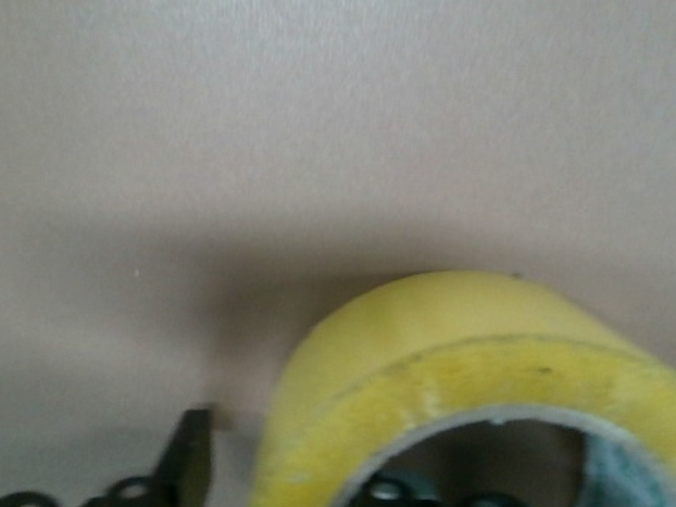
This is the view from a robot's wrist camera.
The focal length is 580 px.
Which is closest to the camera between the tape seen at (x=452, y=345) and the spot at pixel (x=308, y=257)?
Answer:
tape seen at (x=452, y=345)
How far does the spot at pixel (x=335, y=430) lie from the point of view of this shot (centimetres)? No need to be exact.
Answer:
11
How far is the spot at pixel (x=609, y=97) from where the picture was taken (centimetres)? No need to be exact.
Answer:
15
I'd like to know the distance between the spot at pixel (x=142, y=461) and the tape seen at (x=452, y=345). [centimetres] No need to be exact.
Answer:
10
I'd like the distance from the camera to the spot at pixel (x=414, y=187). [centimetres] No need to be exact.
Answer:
15
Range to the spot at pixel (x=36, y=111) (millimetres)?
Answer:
141
